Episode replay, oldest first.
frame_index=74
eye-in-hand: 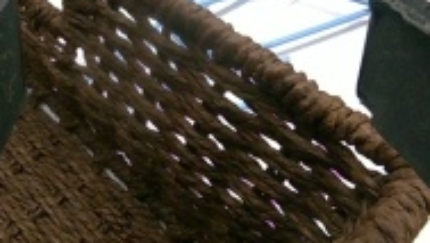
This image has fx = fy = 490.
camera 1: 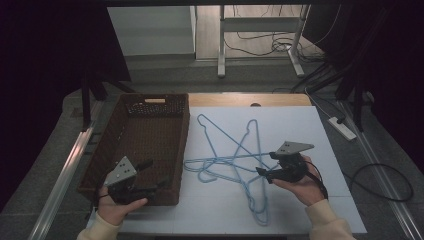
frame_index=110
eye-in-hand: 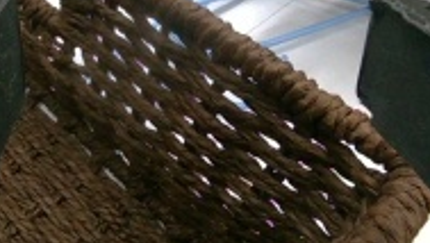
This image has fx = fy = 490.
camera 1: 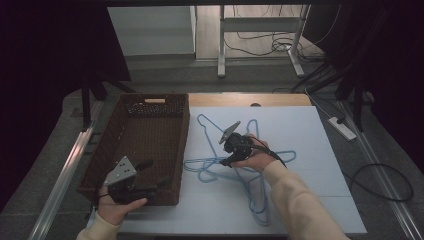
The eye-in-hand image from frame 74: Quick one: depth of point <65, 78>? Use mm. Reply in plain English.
Roughly 221 mm from the viewpoint.

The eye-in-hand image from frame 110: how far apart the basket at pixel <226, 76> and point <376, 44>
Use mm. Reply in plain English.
Roughly 54 mm.

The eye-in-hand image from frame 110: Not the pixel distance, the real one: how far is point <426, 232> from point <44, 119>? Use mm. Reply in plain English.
About 194 mm, straight-line.

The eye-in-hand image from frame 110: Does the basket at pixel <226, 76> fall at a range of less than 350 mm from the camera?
Yep.

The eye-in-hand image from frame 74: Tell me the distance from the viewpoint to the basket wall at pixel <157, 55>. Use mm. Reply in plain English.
Somewhere near 172 mm.

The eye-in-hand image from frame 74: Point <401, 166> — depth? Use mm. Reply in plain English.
120 mm, roughly.

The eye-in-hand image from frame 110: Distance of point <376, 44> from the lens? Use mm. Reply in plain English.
That's 106 mm.

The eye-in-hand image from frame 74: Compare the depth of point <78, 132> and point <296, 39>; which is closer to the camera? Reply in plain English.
That would be point <78, 132>.

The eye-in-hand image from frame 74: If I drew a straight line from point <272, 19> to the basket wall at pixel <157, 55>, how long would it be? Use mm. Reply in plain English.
Best guess: 176 mm.

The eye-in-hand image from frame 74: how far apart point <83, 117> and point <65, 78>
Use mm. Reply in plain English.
I'd say 24 mm.

